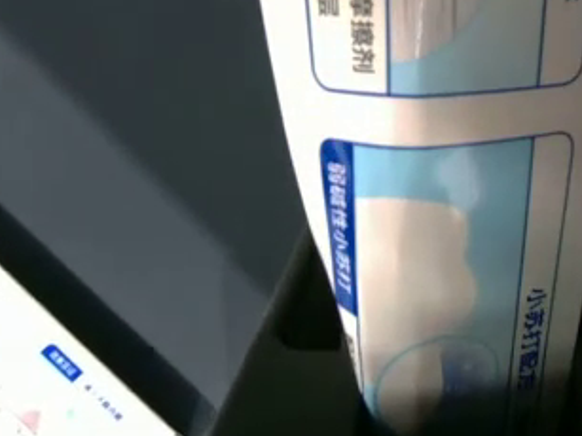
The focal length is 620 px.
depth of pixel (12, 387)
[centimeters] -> The depth is 24 cm.
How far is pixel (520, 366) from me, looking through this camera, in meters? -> About 0.07 m from the camera.
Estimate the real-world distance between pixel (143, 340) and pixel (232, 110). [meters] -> roughly 0.13 m
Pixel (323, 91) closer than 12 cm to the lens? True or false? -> True
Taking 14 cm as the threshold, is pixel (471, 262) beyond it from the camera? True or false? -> False
